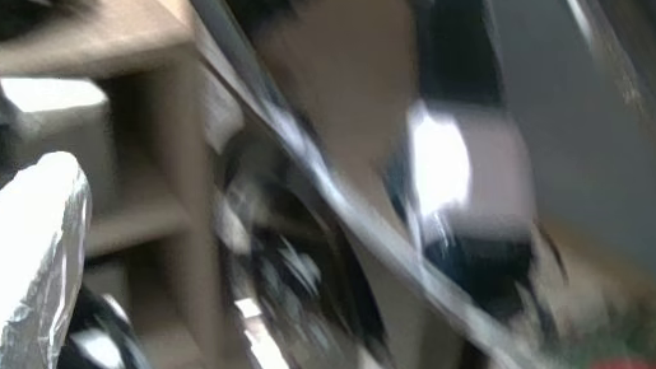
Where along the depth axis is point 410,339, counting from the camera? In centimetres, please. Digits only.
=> 103.9
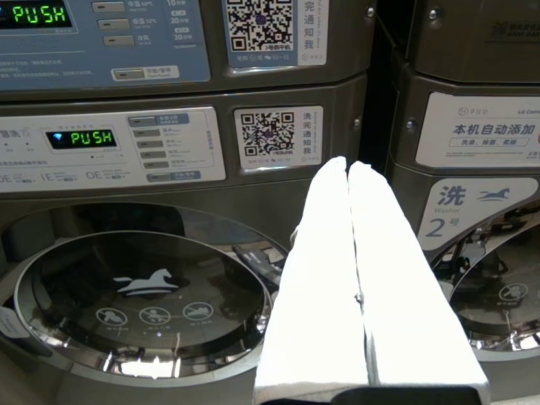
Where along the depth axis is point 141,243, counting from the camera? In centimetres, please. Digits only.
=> 65.1
